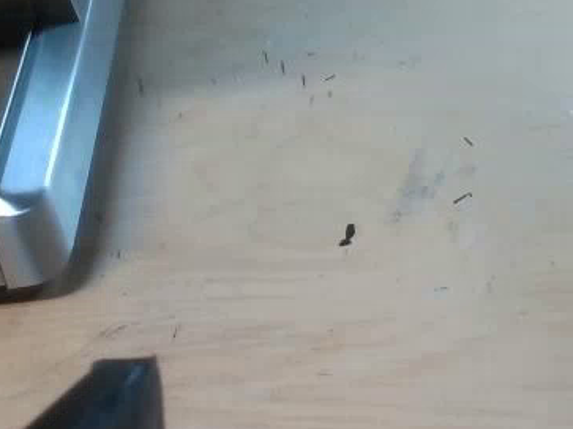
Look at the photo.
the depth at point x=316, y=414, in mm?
around 379 mm

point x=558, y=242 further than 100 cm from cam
no

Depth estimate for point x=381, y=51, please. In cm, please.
around 51.9 cm

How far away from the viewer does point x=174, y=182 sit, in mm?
around 478 mm

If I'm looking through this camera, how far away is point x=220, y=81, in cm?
around 52.3 cm

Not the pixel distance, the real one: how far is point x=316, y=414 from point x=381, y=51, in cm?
around 22.1 cm

